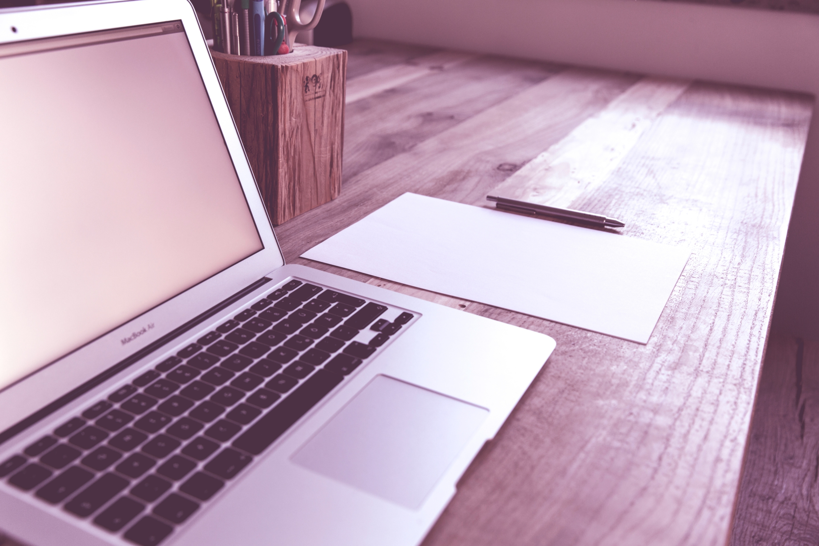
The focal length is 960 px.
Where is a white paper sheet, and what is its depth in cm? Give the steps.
Location: (514, 262)
Endpoints: (311, 249), (671, 288)
Size in pixels = √((671 - 311)² + (288 - 249)²) = 362 px
Actual size ≈ 28.0 cm
Depth = focal length · actual size / size in pixels = 960 · 28.0 / 362 = 74.3 cm
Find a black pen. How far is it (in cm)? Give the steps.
Location: (553, 212)
Endpoints: (486, 199), (624, 225)
Size in pixels = √((624 - 486)² + (225 - 199)²) = 140 px
Actual size ≈ 12.1 cm
Depth = focal length · actual size / size in pixels = 960 · 12.1 / 140 = 83.0 cm
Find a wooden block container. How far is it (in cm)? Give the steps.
Location: (289, 123)
Endpoints: (278, 56), (306, 211)
Size in pixels = √((306 - 278)² + (211 - 56)²) = 158 px
Actual size ≈ 12.7 cm
Depth = focal length · actual size / size in pixels = 960 · 12.7 / 158 = 77.2 cm
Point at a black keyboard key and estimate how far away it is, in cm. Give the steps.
Location: (286, 412)
Endpoints: (205, 469), (338, 374)
Size in pixels = √((338 - 205)² + (469 - 374)²) = 163 px
Actual size ≈ 9.4 cm
Depth = focal length · actual size / size in pixels = 960 · 9.4 / 163 = 55.4 cm
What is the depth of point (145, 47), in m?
0.629
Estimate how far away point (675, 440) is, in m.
0.569
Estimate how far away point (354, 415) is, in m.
0.560
